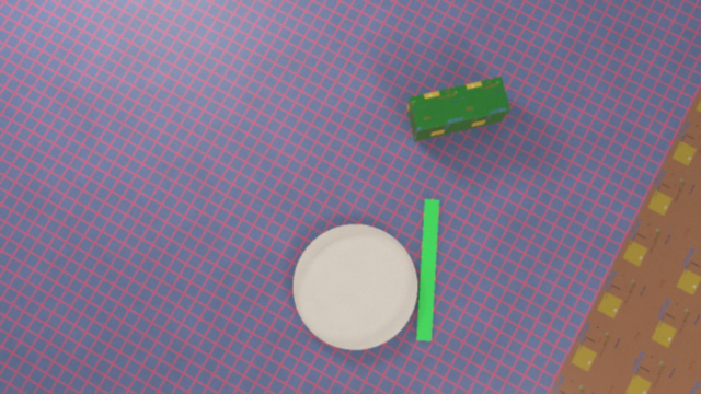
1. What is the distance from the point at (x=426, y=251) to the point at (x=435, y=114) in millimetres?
198
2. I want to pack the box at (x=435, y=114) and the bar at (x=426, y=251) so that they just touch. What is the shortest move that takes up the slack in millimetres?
89
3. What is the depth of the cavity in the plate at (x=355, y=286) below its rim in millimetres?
12
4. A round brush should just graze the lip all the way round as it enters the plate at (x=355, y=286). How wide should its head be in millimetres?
174
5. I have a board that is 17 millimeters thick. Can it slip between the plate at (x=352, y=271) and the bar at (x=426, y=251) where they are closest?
no
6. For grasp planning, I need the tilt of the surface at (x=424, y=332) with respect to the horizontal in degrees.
0
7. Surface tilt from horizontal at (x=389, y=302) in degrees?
0
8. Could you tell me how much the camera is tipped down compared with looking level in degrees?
81
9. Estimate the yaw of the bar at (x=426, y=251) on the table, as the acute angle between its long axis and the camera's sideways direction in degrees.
86
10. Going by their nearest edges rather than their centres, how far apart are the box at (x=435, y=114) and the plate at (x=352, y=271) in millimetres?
144
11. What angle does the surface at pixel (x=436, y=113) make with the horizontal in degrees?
0
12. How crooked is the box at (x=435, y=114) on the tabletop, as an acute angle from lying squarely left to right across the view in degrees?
13
